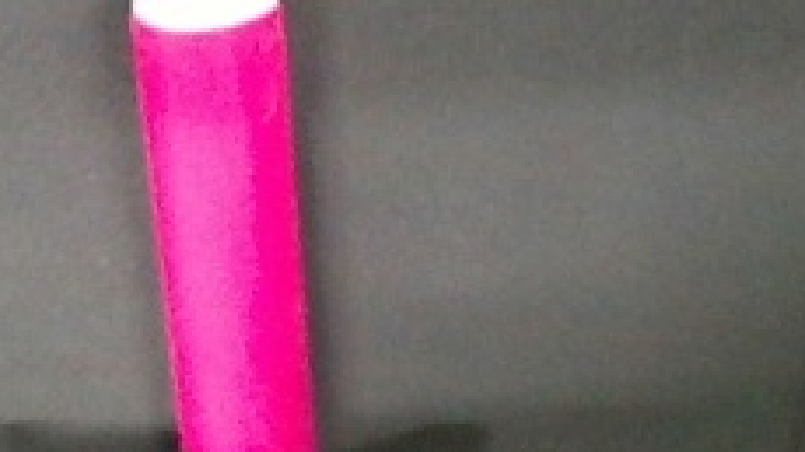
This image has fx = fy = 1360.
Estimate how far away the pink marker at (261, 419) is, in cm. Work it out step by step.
Physical size: about 1.6 cm
Opposite edges: (175, 426), (315, 415)
Size in the image = sqrt((315 - 175)^2 + (426 - 415)^2) = 140 px
Depth = focal length * physical size / size in the image = 1360 * 1.6 / 140 = 15.5 cm
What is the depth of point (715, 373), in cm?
16.8
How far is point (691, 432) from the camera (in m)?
0.171
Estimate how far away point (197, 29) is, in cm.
14.2
